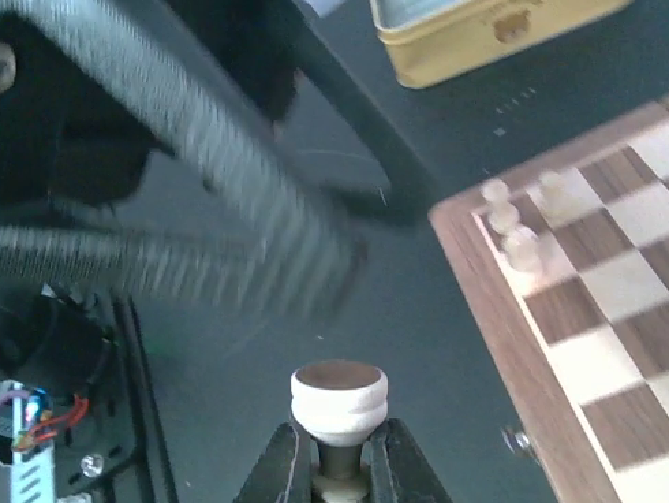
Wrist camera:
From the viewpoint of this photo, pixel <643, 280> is 0.26 metres away.
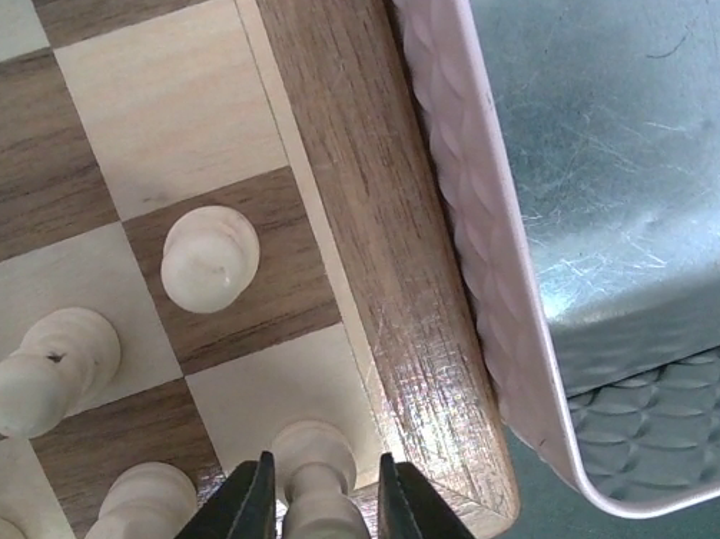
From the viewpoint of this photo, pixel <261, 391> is 0.10 metres away.
